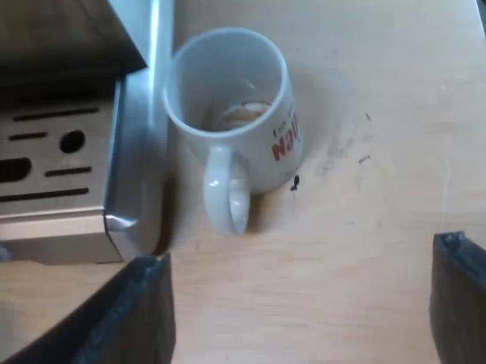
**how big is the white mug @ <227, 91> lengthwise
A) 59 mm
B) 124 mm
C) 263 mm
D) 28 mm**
B

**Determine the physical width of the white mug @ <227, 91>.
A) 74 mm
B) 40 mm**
A

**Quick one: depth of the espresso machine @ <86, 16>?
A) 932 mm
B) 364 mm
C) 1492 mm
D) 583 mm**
B

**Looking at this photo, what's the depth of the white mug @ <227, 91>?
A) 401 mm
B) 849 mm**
A

